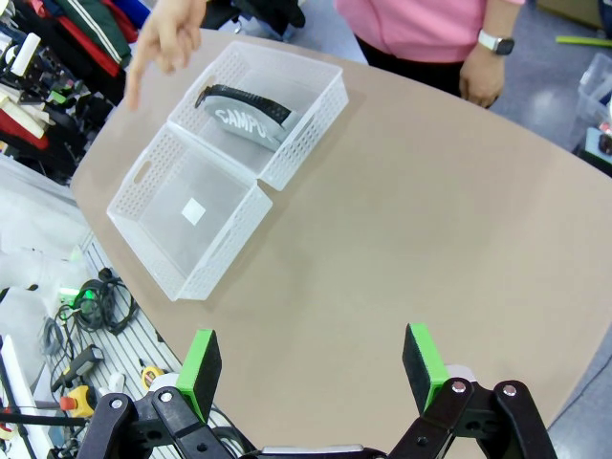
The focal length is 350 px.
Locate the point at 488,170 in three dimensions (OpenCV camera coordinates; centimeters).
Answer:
(24.7, -9.0, 42.4)

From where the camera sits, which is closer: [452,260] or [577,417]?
[452,260]

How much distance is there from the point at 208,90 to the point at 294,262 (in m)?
0.342

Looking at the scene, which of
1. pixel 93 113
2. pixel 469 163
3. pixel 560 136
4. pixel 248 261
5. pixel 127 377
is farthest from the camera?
pixel 93 113

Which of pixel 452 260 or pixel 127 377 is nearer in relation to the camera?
pixel 452 260

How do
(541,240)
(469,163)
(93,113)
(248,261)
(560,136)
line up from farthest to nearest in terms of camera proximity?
(93,113), (560,136), (248,261), (469,163), (541,240)

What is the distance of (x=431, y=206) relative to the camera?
0.443 metres

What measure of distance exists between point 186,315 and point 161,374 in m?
0.227

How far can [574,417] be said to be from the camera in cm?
84.7

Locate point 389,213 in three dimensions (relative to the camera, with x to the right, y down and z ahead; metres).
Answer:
(0.113, -0.031, 0.463)

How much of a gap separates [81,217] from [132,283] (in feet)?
5.798

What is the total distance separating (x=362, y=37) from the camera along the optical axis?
63.8 centimetres

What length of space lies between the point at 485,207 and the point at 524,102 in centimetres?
132.3

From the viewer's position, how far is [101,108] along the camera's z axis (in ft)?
9.298

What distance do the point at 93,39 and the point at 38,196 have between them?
99.5 centimetres

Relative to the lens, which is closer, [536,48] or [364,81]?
[364,81]

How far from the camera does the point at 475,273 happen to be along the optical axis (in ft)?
1.296

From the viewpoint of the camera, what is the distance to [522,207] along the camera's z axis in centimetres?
39.2

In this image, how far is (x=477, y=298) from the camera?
38.5 centimetres

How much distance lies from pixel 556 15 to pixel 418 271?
209.3 centimetres

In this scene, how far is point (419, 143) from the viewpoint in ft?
1.560

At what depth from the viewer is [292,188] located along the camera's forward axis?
1.764 ft

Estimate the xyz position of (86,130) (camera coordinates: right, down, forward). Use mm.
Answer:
(-2236, -1079, 2926)
